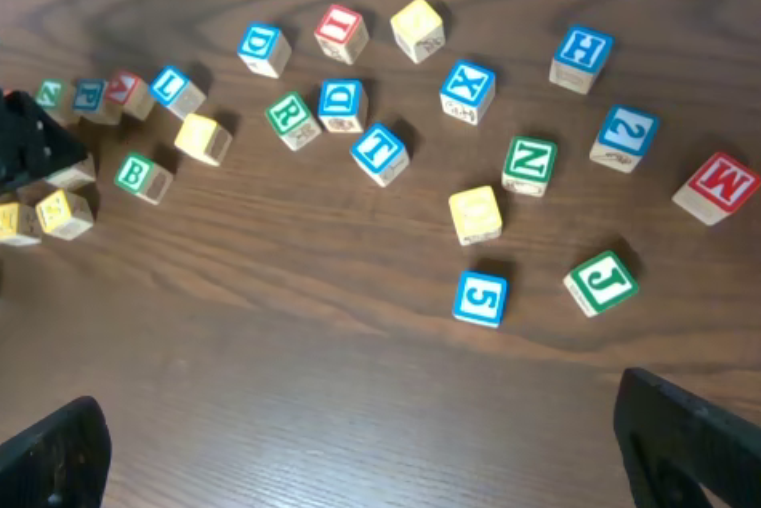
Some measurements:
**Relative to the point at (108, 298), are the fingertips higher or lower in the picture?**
In the picture, the fingertips appear lower than the point at (108, 298).

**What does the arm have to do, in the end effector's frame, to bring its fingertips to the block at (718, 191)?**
Measured from the fingertips in the gripper's frame, the block at (718, 191) lies 22.9 centimeters to the right, 3.6 centimeters down and 23.1 centimeters forward.

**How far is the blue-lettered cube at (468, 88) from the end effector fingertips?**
I'd put it at 32.5 centimeters.

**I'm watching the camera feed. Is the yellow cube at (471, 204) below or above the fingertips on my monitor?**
In the 2D image, the yellow cube at (471, 204) is above the fingertips.

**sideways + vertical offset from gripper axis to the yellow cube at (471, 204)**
Move the gripper 8.5 centimeters to the right and 5.6 centimeters down.

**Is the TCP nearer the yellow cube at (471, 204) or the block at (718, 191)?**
The yellow cube — that one's closer.

